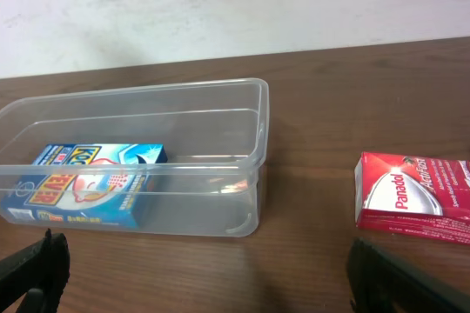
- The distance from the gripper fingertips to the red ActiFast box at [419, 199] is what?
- 8.2 in.
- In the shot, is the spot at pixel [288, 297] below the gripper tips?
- Yes.
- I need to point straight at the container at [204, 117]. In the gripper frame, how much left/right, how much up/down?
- 0.2 in left and 0.9 in down.
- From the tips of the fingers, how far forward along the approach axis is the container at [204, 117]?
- 9.2 in.
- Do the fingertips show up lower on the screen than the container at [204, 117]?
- Yes.
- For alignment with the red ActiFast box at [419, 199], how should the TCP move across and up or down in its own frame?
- 6.5 in right and 2.0 in down.
